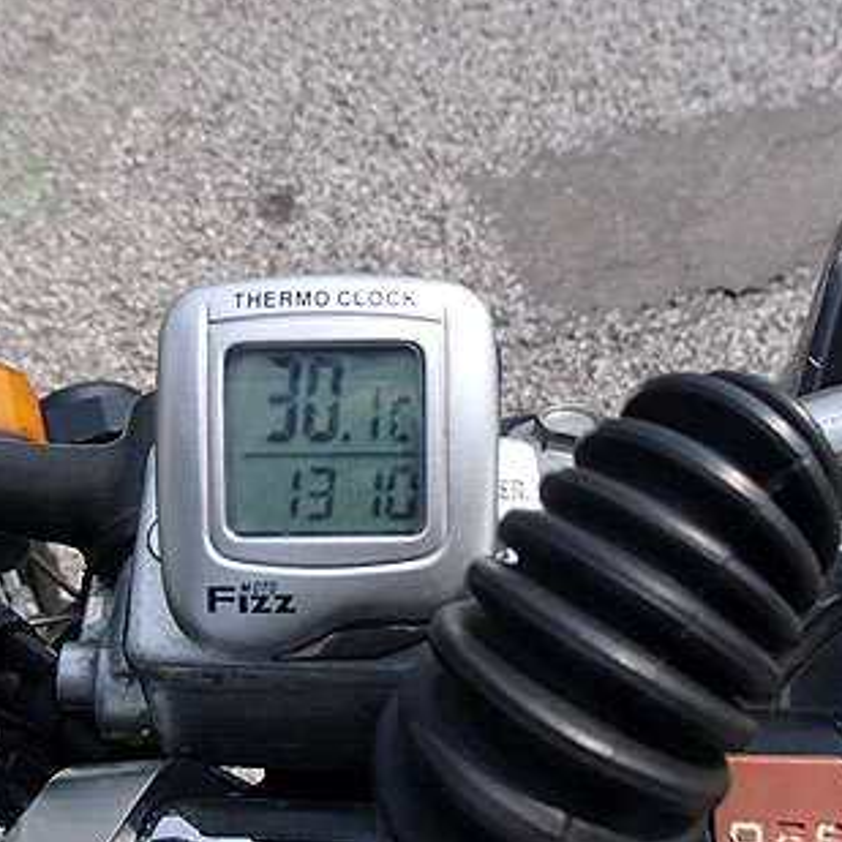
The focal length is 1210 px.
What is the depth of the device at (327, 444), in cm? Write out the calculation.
Edges: (298, 276), (298, 650)
True span ≈ 5.5 cm
Span in pixels = 650 - 276 = 374 px
Distance from the camera = focal length · true span / span in pixels = 1210 · 5.5 / 374 = 17.8 cm
